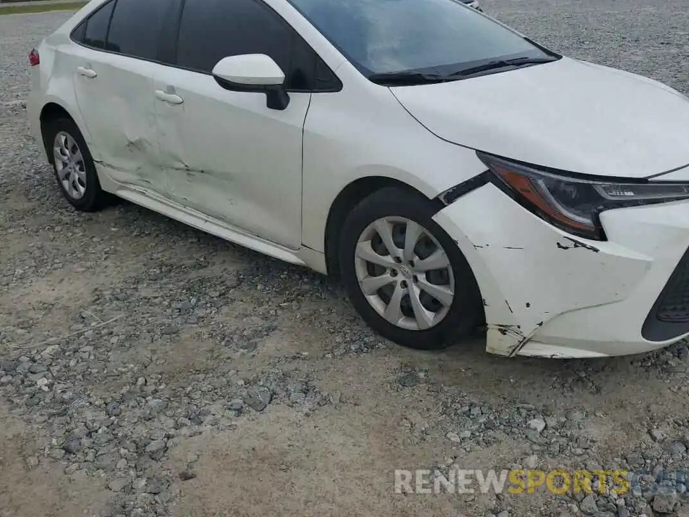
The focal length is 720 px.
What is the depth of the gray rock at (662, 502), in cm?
240.0
